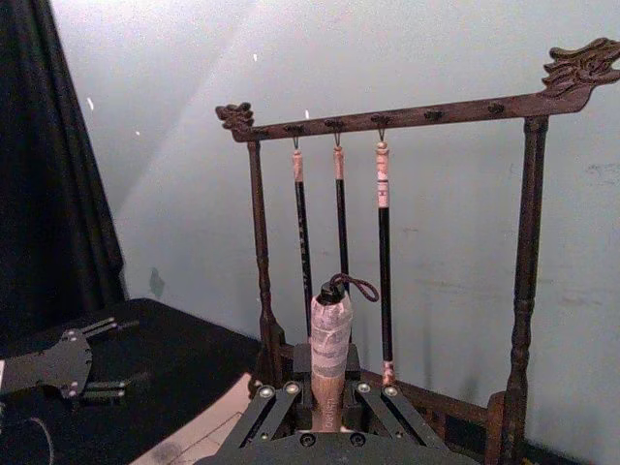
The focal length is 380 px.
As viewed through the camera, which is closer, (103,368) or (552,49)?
(552,49)

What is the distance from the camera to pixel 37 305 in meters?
0.88

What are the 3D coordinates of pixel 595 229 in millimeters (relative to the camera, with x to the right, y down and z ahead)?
(246, -3, 323)

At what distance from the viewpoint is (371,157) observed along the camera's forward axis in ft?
1.45

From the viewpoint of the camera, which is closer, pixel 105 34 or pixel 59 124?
pixel 105 34

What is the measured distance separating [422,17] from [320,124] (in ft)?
0.53

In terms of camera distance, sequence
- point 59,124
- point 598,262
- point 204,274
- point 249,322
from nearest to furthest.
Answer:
1. point 598,262
2. point 249,322
3. point 204,274
4. point 59,124

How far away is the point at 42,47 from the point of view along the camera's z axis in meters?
0.84

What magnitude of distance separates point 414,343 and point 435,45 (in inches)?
13.21

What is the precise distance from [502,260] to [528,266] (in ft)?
0.42

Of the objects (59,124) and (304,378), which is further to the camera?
(59,124)

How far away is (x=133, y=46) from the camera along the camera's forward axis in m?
0.69

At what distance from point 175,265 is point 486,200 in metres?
0.62

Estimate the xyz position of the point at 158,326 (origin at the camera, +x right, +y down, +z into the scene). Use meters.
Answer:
(-0.297, 0.187, 0.755)

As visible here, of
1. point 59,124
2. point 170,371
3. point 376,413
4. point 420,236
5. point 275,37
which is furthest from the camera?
point 59,124

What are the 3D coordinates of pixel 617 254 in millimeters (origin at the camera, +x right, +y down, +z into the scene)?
(260, 18, 318)

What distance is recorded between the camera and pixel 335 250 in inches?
20.22

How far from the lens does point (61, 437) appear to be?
47.4cm

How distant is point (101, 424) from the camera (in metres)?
0.49

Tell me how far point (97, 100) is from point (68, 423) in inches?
25.75

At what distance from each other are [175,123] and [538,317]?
0.61m

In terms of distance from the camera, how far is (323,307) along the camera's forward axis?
0.390 feet

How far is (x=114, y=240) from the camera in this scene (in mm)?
938
